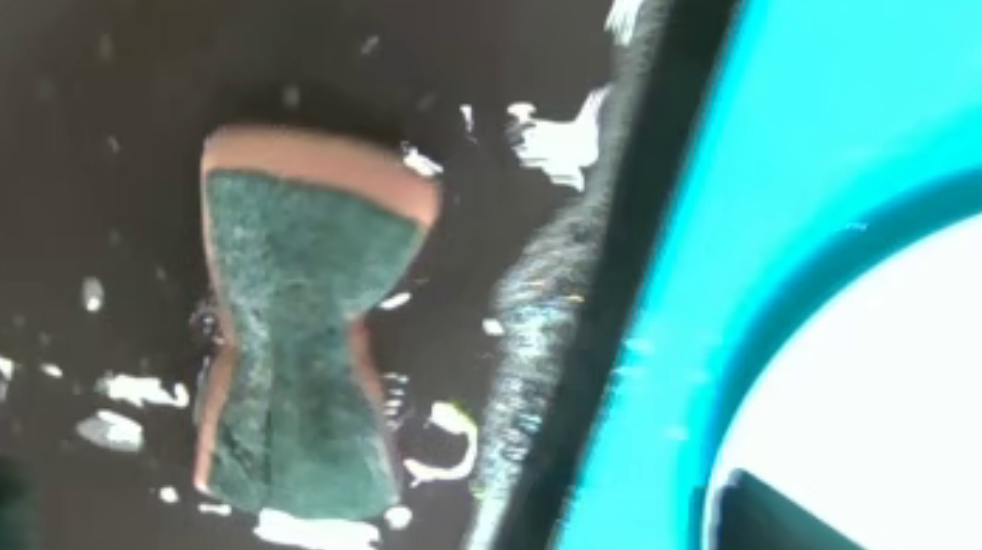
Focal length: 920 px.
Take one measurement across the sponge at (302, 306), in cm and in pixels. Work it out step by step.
Actual size ~ 9.3 cm
Edges: (274, 507), (327, 136)
Size in the image = sqrt((327 - 274)**2 + (507 - 136)**2) = 375 px
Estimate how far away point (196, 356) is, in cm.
24.1
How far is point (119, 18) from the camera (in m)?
0.217
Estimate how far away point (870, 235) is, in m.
0.231
